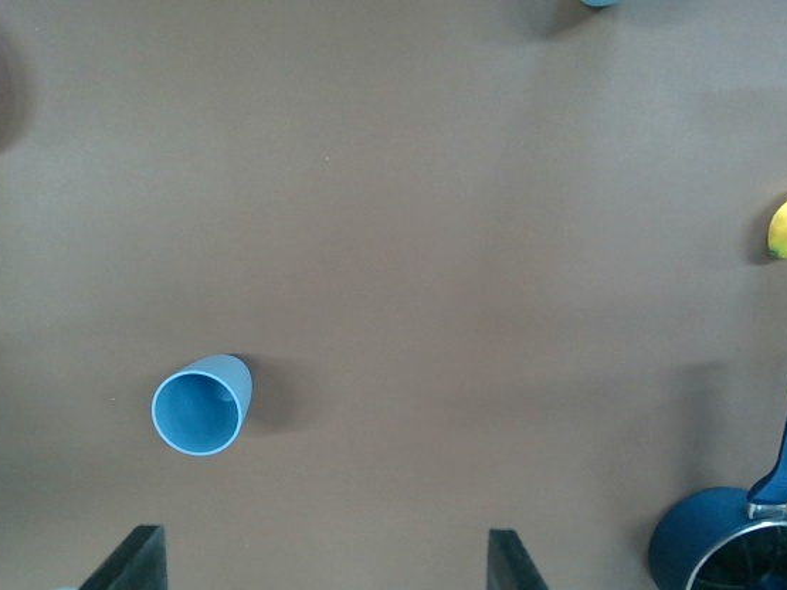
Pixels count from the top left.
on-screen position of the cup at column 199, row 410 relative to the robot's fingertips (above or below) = Above.
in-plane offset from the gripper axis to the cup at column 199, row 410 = 15.1 cm to the left, then 5.0 cm down.
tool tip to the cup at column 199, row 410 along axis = 37.1 cm.
